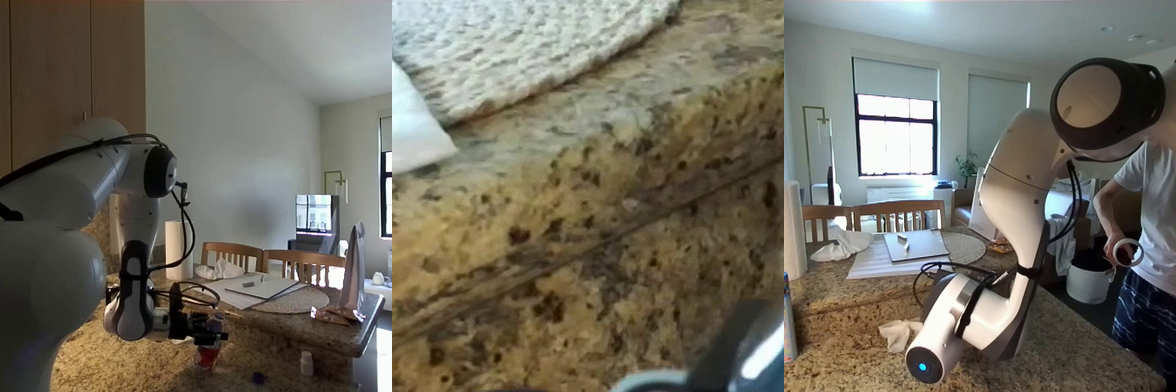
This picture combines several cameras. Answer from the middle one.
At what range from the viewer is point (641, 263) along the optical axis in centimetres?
29.2

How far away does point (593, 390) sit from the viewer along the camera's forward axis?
296 mm

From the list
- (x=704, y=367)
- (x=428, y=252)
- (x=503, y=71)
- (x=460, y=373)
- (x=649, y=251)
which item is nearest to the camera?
(x=704, y=367)

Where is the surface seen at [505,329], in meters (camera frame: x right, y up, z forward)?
(-0.025, -0.042, 0.269)

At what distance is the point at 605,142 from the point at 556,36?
10.5cm

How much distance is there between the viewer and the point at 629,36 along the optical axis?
0.34 meters

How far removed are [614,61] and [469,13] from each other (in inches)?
4.47

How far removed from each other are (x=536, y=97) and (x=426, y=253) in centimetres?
9.1

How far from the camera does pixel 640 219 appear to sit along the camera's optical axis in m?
0.28

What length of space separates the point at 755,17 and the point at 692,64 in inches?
2.38

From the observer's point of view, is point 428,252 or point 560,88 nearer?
point 428,252

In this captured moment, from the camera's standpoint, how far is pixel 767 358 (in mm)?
124

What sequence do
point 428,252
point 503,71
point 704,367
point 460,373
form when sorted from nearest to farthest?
1. point 704,367
2. point 428,252
3. point 460,373
4. point 503,71

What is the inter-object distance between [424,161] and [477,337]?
2.17 inches

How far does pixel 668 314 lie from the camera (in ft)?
1.00

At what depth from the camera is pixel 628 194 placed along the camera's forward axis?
0.27 metres

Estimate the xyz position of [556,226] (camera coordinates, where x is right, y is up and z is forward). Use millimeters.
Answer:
(-9, -9, 256)

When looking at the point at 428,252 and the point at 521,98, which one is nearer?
the point at 428,252

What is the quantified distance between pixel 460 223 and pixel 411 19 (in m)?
0.21

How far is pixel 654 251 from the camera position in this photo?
0.959ft

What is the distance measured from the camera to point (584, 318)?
11.21 inches

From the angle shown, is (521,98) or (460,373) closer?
(460,373)

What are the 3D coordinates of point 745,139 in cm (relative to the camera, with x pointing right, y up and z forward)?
(5.5, 2.0, 28.8)
